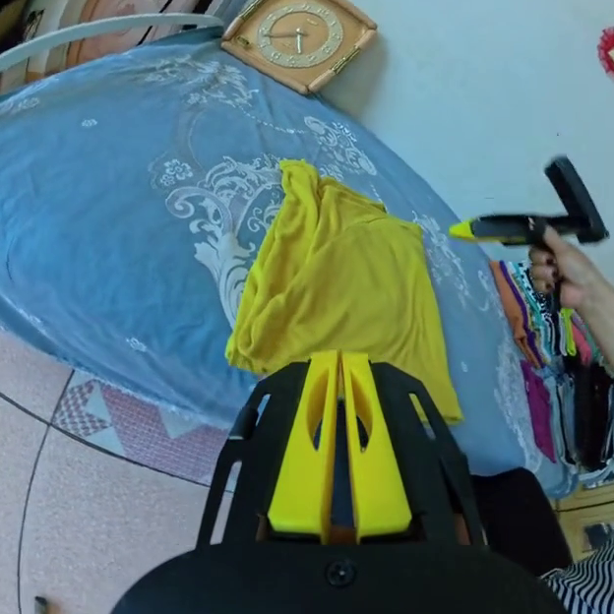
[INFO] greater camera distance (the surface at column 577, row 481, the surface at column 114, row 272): The surface at column 577, row 481.
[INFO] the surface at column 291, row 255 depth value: 51 centimetres.
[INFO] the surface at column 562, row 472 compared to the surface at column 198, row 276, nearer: The surface at column 198, row 276.
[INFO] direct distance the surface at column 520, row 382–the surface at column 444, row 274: 71 centimetres.
